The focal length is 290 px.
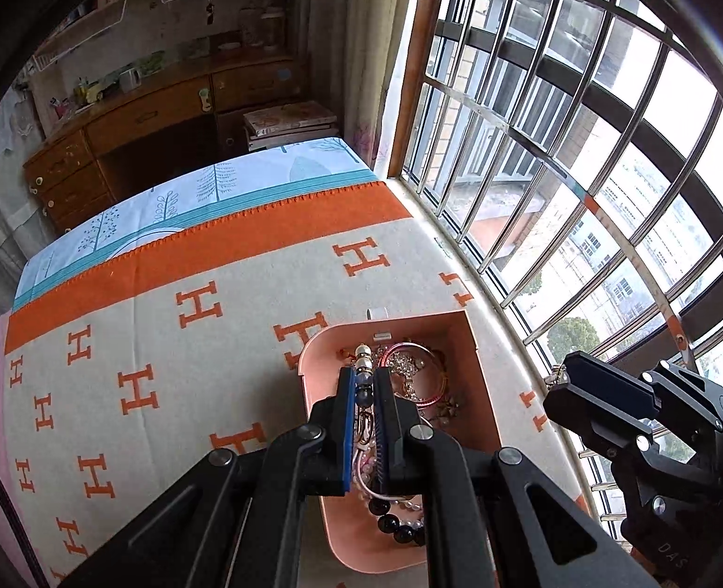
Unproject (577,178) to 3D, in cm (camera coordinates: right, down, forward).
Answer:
(41.0, -22.3, 40.0)

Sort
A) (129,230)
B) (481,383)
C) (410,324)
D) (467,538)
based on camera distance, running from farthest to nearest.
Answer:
(129,230) → (410,324) → (481,383) → (467,538)

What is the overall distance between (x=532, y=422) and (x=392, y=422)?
22.0 cm

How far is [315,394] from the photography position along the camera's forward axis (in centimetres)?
20.5

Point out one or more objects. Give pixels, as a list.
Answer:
- beaded strand (364, 388)

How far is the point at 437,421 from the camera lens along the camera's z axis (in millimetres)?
208

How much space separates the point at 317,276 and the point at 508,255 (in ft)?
1.861

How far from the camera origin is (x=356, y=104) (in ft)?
1.910

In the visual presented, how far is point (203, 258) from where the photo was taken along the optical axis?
280 mm

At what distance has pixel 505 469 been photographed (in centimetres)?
5.8

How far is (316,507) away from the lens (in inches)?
6.64

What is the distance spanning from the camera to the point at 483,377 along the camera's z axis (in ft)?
0.625

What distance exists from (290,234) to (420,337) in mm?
179

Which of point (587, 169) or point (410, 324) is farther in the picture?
point (587, 169)

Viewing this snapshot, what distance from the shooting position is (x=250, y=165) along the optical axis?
15.09 inches

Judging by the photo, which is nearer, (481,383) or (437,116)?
(481,383)

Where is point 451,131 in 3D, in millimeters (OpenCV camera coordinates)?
(270, -488, 731)

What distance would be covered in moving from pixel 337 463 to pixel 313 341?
0.417 ft
